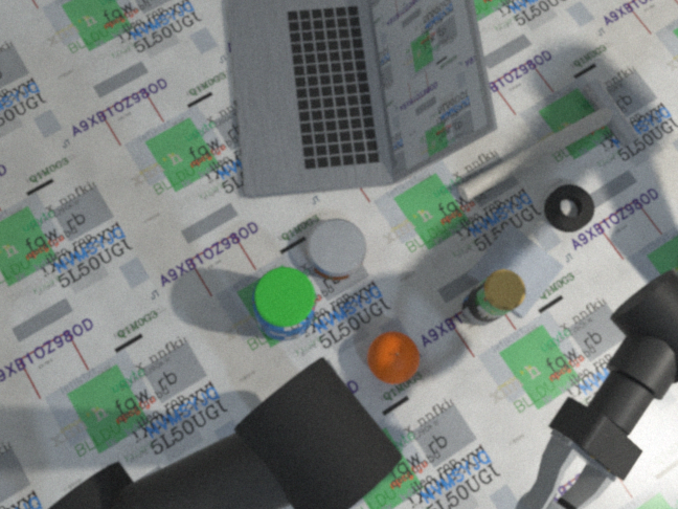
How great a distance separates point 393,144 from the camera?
110.5 cm

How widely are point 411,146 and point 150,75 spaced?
41.6 cm

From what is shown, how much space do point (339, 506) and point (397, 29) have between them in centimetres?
81.1

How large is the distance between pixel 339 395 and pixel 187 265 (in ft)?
2.007

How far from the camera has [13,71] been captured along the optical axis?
1.119 metres

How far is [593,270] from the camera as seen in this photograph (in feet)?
3.612

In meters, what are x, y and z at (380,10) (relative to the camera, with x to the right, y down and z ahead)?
(0.063, -0.374, 1.145)

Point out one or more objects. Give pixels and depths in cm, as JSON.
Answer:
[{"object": "laptop", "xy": [360, 76], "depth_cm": 114.0}, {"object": "jar", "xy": [284, 303], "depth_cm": 93.7}, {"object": "tile", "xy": [520, 261], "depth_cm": 108.7}]

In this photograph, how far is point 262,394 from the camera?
1.025 m

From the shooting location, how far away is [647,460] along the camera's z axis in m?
1.038

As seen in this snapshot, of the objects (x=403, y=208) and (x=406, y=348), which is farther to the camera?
(x=403, y=208)

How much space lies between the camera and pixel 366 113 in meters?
1.126

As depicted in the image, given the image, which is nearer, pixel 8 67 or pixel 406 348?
pixel 406 348

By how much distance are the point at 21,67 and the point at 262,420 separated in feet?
2.849

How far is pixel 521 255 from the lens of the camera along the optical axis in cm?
108.9

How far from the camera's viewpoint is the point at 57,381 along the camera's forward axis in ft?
3.316

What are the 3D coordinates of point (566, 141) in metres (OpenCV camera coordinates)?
(0.340, -0.168, 1.125)
